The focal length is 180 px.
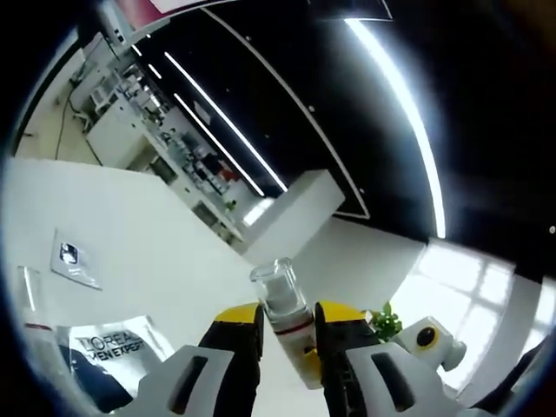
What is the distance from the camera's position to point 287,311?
0.102 metres

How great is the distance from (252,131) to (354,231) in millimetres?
3283

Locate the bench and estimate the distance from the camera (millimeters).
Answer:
(130, 261), 172 millimeters

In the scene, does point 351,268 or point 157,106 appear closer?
point 351,268

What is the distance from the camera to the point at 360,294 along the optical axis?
2.581 meters

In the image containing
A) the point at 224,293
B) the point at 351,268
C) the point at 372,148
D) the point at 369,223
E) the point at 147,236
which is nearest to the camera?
the point at 147,236

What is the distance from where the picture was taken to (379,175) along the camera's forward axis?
2.520 meters

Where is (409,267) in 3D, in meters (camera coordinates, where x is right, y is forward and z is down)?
(1.913, 2.337, 0.737)

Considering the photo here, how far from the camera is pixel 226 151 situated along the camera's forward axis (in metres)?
5.280

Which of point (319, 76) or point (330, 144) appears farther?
point (330, 144)

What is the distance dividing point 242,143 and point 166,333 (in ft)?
17.947

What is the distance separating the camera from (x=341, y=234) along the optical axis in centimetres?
390.9

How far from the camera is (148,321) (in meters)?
0.124

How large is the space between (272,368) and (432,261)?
2974 mm

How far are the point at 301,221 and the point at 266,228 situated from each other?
590mm

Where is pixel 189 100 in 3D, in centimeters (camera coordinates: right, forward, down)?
(-301.7, 426.9, -372.2)

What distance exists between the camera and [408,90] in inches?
45.53

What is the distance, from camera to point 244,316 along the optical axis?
0.090 m
